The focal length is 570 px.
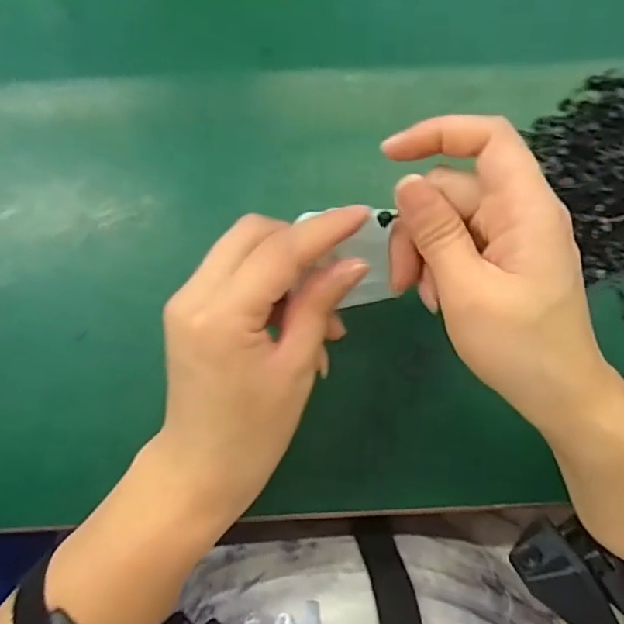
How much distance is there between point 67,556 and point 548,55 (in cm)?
43.9

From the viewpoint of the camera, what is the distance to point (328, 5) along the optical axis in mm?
400

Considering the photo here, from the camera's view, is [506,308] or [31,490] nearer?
[506,308]

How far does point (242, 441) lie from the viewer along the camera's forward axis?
22.0cm

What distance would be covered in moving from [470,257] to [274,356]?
85 mm

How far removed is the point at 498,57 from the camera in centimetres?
42.4

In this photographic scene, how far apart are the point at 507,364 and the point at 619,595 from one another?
0.441 ft

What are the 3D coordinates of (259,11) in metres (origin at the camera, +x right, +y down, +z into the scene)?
(-0.035, -0.201, 0.384)

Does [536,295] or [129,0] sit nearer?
[536,295]

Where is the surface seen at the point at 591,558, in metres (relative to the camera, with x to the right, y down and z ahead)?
(0.130, 0.115, 0.264)

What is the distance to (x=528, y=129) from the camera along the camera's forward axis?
0.33 metres

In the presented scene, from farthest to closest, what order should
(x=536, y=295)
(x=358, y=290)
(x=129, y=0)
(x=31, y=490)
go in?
1. (x=129, y=0)
2. (x=31, y=490)
3. (x=358, y=290)
4. (x=536, y=295)

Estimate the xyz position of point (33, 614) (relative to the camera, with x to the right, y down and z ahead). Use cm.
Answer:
(-11.8, 12.8, 24.0)

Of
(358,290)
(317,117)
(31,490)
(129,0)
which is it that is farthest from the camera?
(317,117)

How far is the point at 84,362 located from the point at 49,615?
0.13 meters

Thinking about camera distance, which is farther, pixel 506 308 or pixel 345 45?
pixel 345 45

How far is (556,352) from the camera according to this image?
0.21m

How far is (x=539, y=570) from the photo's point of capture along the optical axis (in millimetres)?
262

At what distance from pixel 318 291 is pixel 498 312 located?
70 millimetres

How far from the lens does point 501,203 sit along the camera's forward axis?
21.9 centimetres

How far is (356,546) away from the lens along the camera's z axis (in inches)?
13.39

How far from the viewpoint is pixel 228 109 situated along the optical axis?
0.37 metres

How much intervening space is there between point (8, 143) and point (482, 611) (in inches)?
15.03
